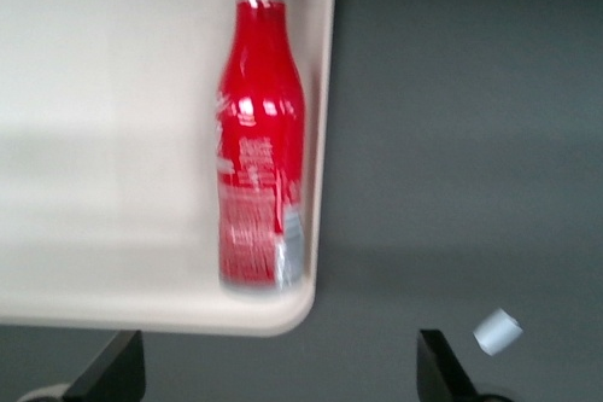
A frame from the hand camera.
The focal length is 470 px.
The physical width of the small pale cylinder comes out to 1.2 inches.
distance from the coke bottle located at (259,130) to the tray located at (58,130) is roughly 5.6 inches
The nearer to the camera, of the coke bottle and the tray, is the coke bottle.
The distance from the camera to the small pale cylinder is 13.3 inches.
